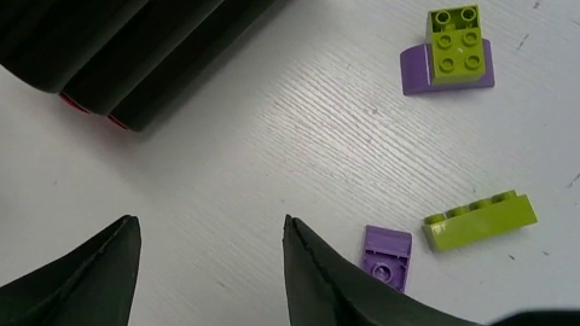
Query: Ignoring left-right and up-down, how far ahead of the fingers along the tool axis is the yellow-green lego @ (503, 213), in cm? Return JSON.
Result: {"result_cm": 9.3}
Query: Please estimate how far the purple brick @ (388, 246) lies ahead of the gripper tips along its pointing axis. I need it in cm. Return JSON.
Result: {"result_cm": 8.8}
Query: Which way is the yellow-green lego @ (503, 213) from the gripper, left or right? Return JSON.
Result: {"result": "right"}
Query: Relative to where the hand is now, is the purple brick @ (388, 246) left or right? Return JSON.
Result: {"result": "right"}
